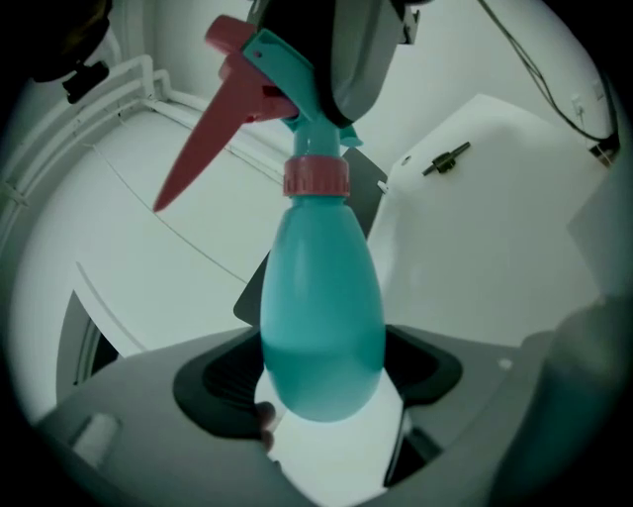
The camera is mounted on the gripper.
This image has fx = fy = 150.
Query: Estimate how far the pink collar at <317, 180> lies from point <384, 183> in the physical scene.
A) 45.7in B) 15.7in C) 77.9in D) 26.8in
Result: D) 26.8in
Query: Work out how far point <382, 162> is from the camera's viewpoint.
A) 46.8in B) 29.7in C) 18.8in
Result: B) 29.7in
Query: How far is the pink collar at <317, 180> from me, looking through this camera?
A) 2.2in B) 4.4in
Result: A) 2.2in
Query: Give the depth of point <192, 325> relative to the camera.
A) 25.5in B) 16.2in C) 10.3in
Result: B) 16.2in
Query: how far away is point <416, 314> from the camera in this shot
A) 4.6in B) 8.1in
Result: B) 8.1in
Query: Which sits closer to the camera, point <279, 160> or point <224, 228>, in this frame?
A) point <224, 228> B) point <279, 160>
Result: A) point <224, 228>
